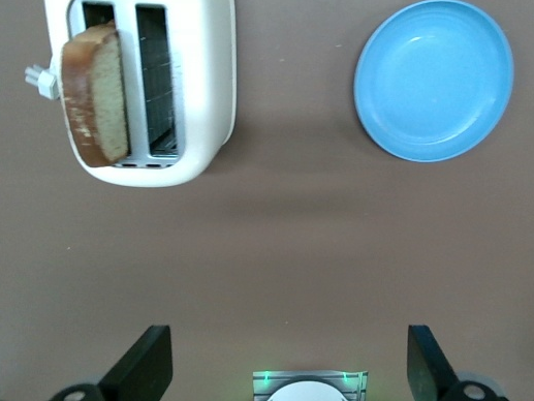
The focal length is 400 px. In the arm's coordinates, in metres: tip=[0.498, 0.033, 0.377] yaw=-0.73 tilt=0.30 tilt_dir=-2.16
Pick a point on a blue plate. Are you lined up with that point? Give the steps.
Blue plate: pixel (433, 80)
Going straight down, the gripper lands at: (294, 117)
Error right in the picture ~ 0.179 m
Error up in the picture ~ 0.043 m
Picture right, in the arm's axes = (cos(yaw), sin(yaw)) = (cos(-0.73), sin(-0.73)) = (0.745, -0.667)
Picture up, in the arm's axes = (-sin(yaw), cos(yaw)) = (0.667, 0.745)
Move = error right * picture right + error up * picture up = 0.179 * (0.745, -0.667) + 0.043 * (0.667, 0.745) = (0.162, -0.087) m
Goal = tip + move = (0.498, 0.033) + (0.162, -0.087) = (0.660, -0.054) m
Length of the move = sqrt(0.162**2 + (-0.087)**2) = 0.184 m
Lined up (within 0.02 m)? 0.184 >= 0.02, so no
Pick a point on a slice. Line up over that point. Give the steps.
Slice: pixel (91, 66)
Going straight down, the gripper lands at: (294, 117)
Error right in the picture ~ -0.140 m
Error up in the picture ~ 0.092 m
Picture right, in the arm's axes = (cos(yaw), sin(yaw)) = (cos(-0.73), sin(-0.73)) = (0.745, -0.667)
Picture up, in the arm's axes = (-sin(yaw), cos(yaw)) = (0.667, 0.745)
Move = error right * picture right + error up * picture up = -0.140 * (0.745, -0.667) + 0.092 * (0.667, 0.745) = (-0.043, 0.162) m
Goal = tip + move = (0.498, 0.033) + (-0.043, 0.162) = (0.455, 0.195) m
Length of the move = sqrt((-0.043)**2 + 0.162**2) = 0.168 m
Lined up already (within 0.02 m)? 0.168 >= 0.02, so no
